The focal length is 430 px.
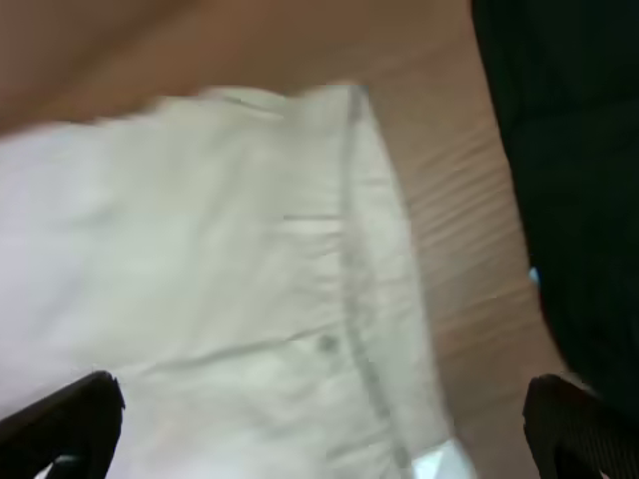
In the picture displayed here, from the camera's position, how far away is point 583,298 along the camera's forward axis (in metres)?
0.30

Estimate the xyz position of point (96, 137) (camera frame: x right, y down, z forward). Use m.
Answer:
(-0.223, -0.102, 0.431)

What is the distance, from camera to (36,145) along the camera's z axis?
447 mm

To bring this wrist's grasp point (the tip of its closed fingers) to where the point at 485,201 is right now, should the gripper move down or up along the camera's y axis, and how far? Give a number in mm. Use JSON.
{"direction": "up", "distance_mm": 64}

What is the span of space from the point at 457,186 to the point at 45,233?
39.5cm

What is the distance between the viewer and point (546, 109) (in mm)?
322

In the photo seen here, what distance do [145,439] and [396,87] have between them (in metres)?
0.38

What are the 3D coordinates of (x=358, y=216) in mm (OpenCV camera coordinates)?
(33, -19, 360)

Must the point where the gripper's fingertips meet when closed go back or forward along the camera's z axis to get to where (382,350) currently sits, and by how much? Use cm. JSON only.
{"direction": "forward", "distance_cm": 24.8}

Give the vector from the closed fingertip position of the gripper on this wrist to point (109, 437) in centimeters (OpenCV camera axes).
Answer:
(-4.5, 0.8, -0.3)

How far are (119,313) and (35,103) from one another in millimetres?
248

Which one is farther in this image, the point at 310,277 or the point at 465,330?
the point at 310,277

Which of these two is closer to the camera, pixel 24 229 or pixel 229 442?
pixel 229 442

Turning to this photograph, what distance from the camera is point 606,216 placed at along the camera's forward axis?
0.30 m

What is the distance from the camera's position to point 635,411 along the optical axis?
0.28 m

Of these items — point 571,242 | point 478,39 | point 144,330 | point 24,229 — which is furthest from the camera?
point 24,229

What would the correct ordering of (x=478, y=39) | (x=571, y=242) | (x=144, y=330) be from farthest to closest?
1. (x=144, y=330)
2. (x=478, y=39)
3. (x=571, y=242)

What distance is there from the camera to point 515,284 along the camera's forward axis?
1.070ft

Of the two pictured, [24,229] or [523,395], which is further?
[24,229]

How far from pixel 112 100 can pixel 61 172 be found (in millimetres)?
89

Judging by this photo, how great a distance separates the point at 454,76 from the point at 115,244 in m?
0.34

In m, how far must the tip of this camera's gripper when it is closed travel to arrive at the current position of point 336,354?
0.26

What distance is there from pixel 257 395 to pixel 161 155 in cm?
23.8

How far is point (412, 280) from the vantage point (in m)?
0.34

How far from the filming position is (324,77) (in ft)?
1.25

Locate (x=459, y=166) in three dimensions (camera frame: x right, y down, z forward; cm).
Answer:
(11.3, -5.8, 34.6)

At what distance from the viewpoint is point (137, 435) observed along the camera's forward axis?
1.254ft
